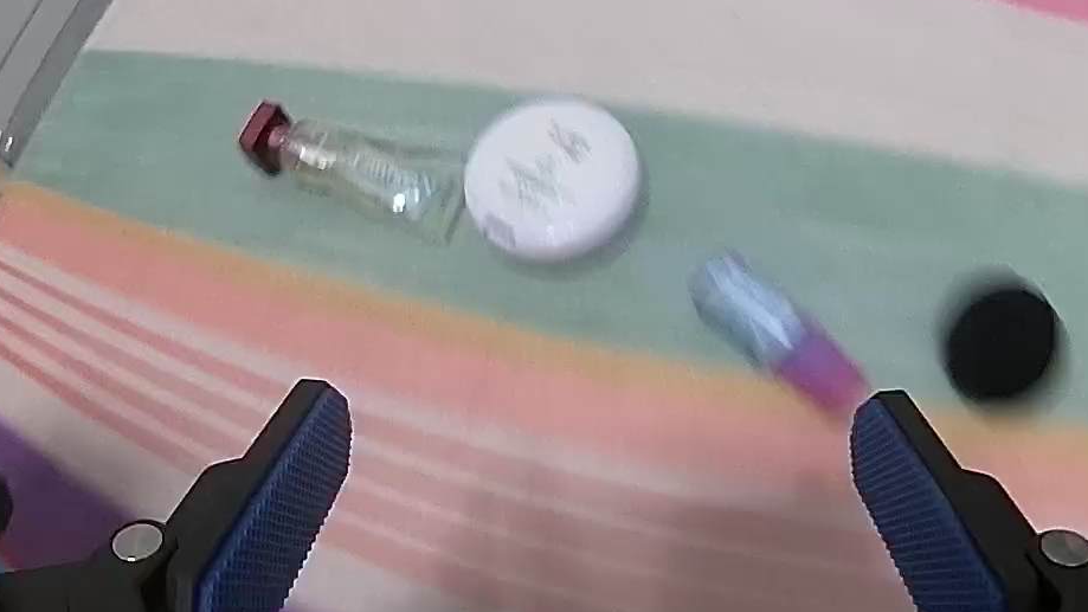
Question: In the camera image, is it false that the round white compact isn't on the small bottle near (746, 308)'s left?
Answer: Yes

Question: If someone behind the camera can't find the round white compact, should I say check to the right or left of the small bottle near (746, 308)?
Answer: Left

